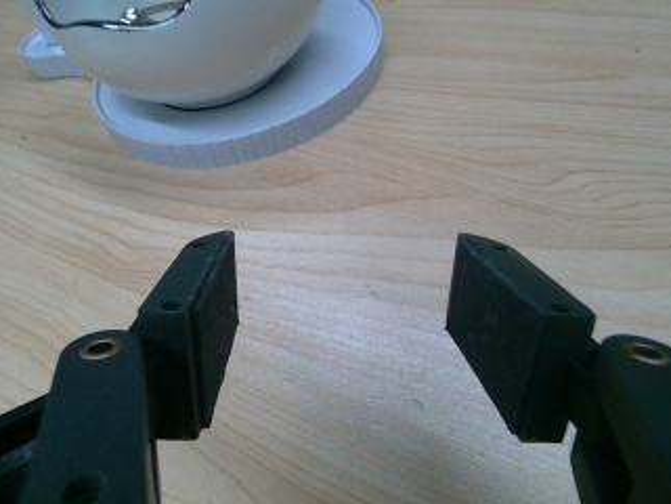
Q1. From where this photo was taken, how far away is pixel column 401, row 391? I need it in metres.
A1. 0.144 m

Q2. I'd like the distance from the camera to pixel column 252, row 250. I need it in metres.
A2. 0.185 m

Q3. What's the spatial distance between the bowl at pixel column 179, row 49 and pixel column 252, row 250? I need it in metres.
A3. 0.084 m

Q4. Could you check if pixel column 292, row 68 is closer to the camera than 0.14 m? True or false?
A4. false

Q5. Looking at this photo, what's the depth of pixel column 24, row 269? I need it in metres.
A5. 0.195 m

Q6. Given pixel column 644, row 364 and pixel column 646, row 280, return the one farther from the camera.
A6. pixel column 646, row 280

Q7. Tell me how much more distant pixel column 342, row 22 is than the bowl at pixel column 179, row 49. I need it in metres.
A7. 0.086 m

